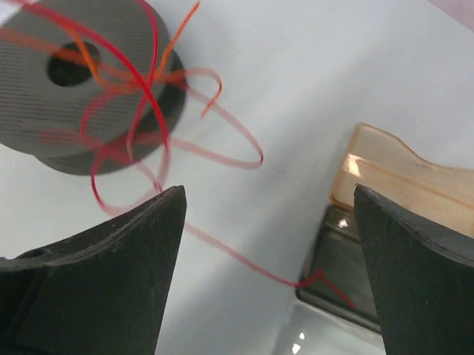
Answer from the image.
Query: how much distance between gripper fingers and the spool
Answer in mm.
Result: About 287mm
